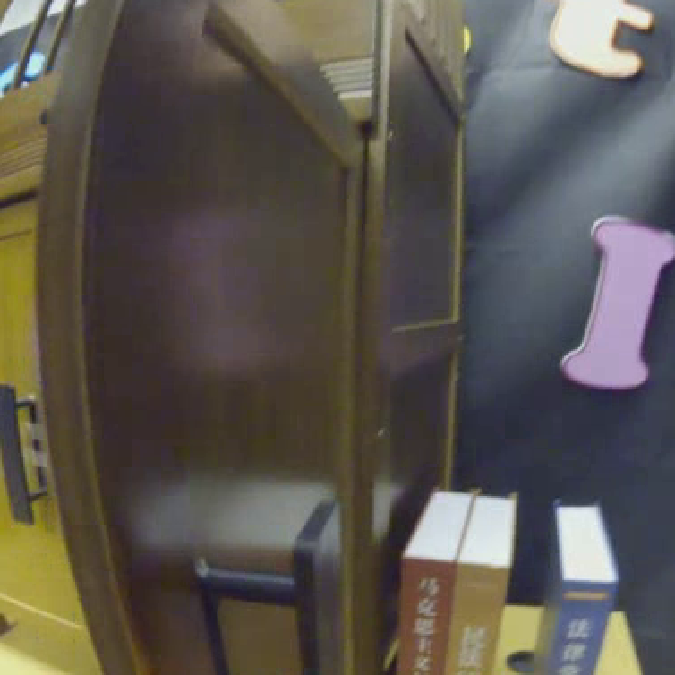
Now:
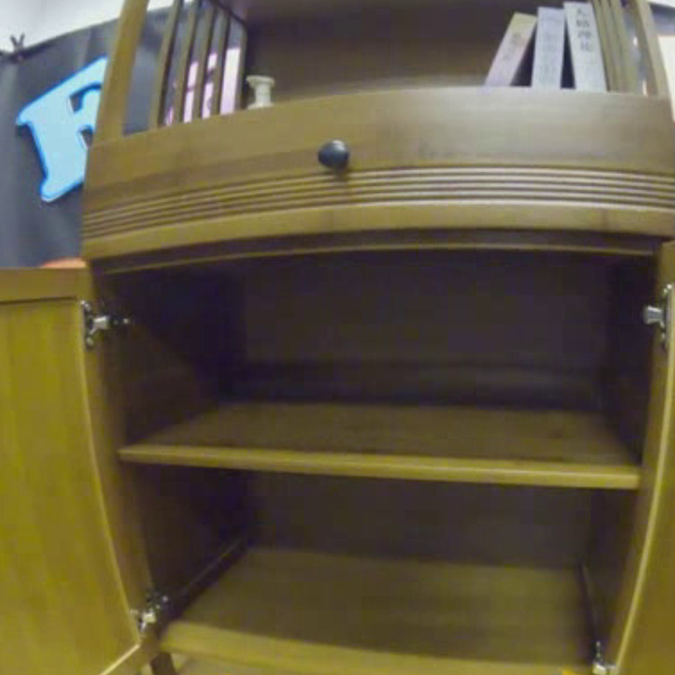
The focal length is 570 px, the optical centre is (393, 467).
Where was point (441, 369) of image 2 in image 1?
hidden
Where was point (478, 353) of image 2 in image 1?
hidden
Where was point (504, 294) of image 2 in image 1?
hidden
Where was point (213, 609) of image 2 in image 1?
hidden
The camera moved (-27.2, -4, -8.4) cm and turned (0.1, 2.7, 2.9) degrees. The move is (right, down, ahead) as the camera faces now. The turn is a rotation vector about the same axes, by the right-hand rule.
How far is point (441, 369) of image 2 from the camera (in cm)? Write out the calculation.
Match in image 1: hidden, so can't triangulate
Depth ≈ 81.4 cm
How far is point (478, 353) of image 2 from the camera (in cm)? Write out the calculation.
Match in image 1: hidden, so can't triangulate
Depth ≈ 79.8 cm
